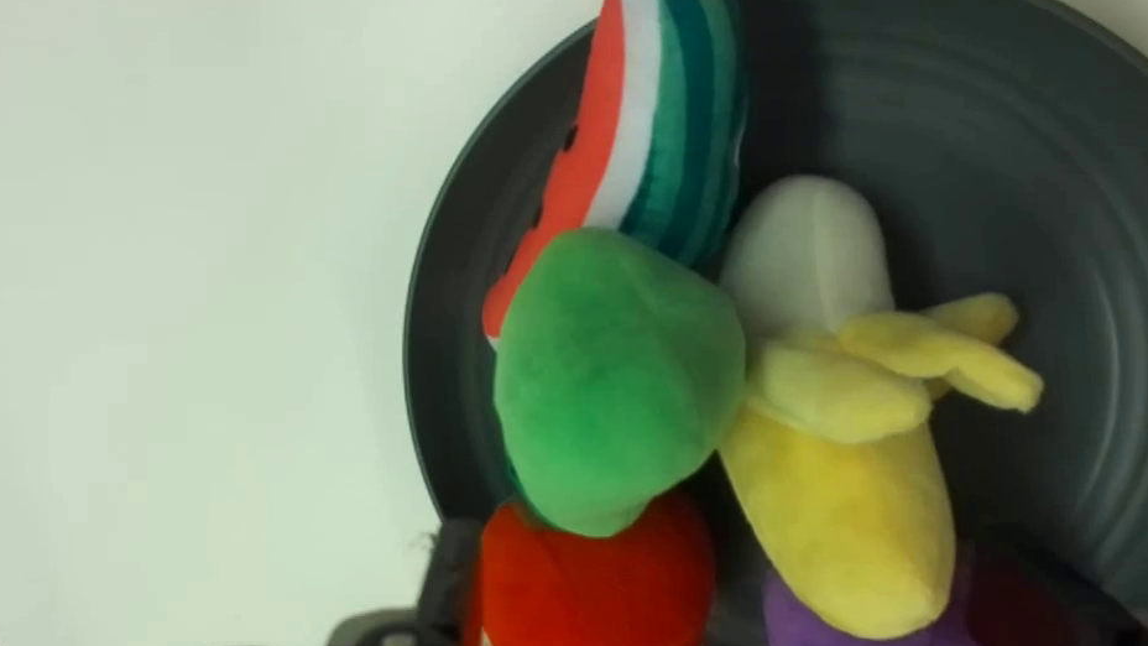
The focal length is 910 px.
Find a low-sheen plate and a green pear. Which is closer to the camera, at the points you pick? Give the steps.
Low-sheen plate: pixel (1125, 198), depth ~ 23.5 cm
Green pear: pixel (617, 378), depth ~ 20.3 cm
Depths: 20.3 < 23.5
Closer to the camera: green pear
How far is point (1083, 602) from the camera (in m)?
0.127
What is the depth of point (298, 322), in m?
0.375
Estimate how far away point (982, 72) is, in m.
0.238
